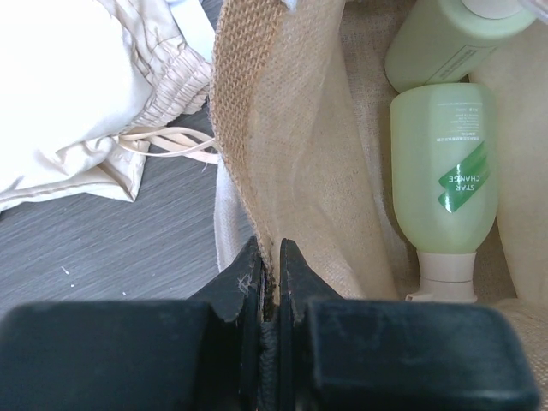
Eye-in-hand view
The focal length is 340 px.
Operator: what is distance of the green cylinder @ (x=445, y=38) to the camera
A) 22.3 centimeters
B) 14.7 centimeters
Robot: A
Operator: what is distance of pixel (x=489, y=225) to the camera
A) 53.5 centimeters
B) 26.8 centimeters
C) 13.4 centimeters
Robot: B
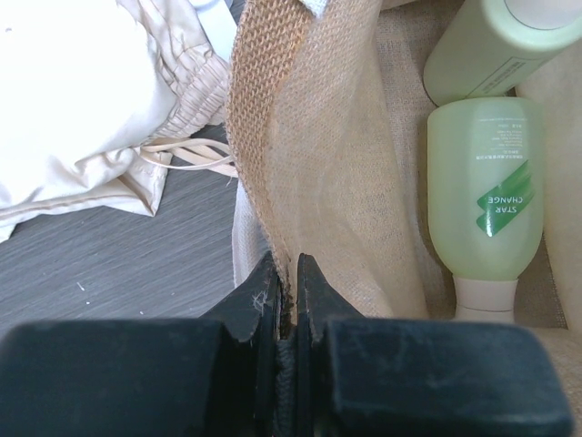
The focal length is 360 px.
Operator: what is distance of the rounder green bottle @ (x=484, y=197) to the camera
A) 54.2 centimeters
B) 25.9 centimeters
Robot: B
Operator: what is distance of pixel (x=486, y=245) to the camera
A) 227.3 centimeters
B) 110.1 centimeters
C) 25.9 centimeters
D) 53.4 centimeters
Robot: C
